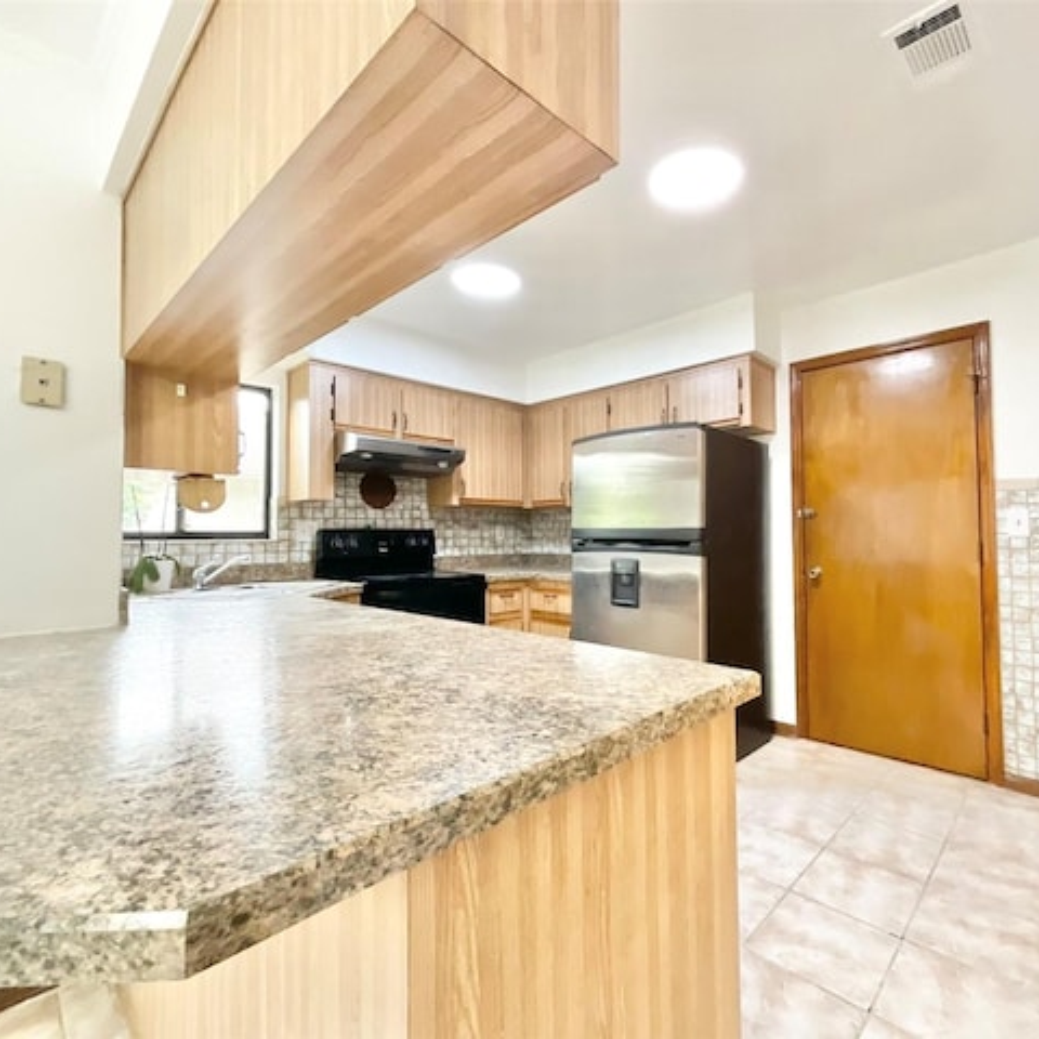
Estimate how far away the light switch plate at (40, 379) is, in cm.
127.9
